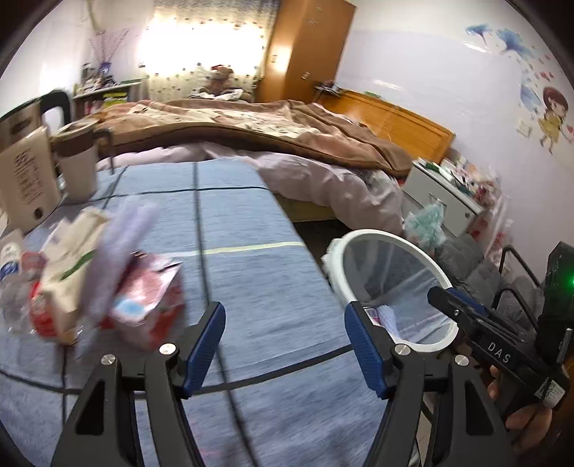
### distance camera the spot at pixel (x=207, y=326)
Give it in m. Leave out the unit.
0.090

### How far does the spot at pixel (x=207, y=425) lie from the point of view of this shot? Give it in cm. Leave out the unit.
12.0

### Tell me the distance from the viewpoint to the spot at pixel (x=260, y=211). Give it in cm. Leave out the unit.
34.1

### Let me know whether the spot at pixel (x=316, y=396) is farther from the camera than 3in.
yes

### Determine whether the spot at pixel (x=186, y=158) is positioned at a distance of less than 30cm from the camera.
no

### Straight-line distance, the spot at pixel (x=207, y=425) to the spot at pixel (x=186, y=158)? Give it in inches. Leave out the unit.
24.3

